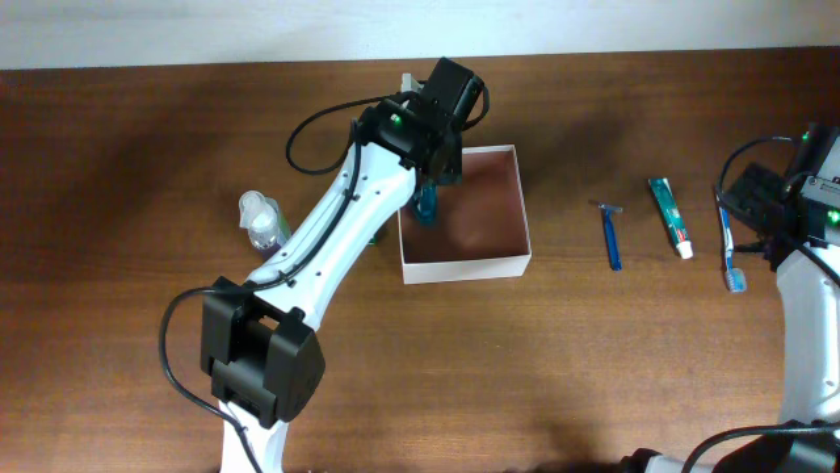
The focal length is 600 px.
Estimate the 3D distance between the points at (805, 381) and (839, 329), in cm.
5.2
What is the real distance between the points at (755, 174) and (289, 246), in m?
0.567
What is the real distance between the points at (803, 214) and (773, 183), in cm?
18.5
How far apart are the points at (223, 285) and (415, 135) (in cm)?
21.5
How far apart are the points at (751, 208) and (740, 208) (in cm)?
1.1
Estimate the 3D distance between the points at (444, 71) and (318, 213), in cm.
21.1
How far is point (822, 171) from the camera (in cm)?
57.0
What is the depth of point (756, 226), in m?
0.710
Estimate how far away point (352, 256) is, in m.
0.527
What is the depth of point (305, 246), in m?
0.498
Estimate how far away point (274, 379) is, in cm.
48.1
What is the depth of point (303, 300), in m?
0.475
